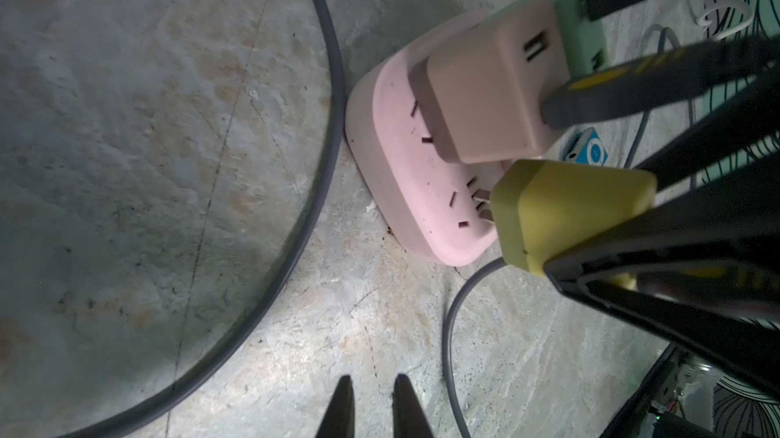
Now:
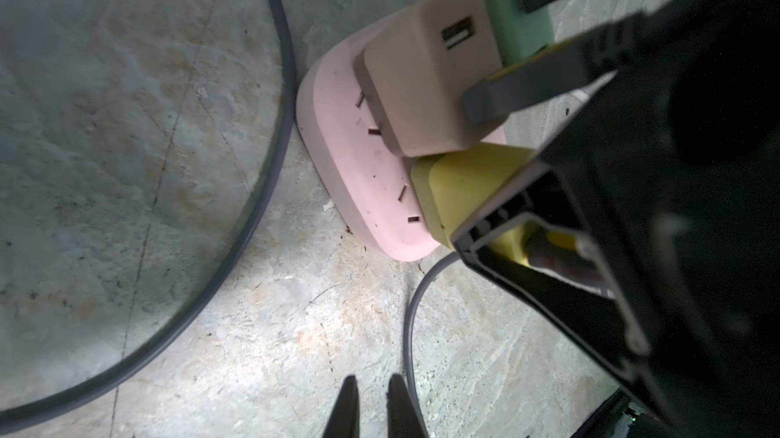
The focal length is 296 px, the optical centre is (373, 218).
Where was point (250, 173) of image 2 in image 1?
[298, 175]
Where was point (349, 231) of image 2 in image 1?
[390, 232]
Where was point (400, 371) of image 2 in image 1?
[440, 374]
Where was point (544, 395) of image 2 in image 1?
[572, 396]
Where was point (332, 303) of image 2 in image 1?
[375, 305]
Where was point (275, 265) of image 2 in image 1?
[322, 268]
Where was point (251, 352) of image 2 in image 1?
[300, 359]
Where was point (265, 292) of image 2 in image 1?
[313, 296]
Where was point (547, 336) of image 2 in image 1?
[573, 335]
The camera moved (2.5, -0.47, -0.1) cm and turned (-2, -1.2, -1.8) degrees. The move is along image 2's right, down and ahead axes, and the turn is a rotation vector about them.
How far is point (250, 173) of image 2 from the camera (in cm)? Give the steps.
Match in image 1: (298, 175)
Lens distortion: small
With the camera's turn undone = (298, 175) rotated by (2, 1.2, 1.8) degrees = (306, 162)
Parallax in x = 306 − 250 = 56 px
Pixels from centre = 306 − 373 = -67 px
Depth = (focal length × move right − pixels from centre × move ahead) / parallax = (296 × 2.5 − (-67) × (-0.1)) / 56 = (740 − 6.7) / 56 = 733.3 / 56 = 13.1 cm
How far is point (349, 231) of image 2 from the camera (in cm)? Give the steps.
Match in image 1: (390, 232)
Lens distortion: small
With the camera's turn undone = (390, 232) rotated by (2, 1.2, 1.8) degrees = (396, 222)
Parallax in x = 396 − 349 = 47 px
Pixels from centre = 396 − 373 = 23 px
Depth = (focal length × move right − pixels from centre × move ahead) / parallax = (296 × 2.5 − 23 × (-0.1)) / 47 = (740 − (-2.3)) / 47 = 742.3 / 47 = 15.8 cm
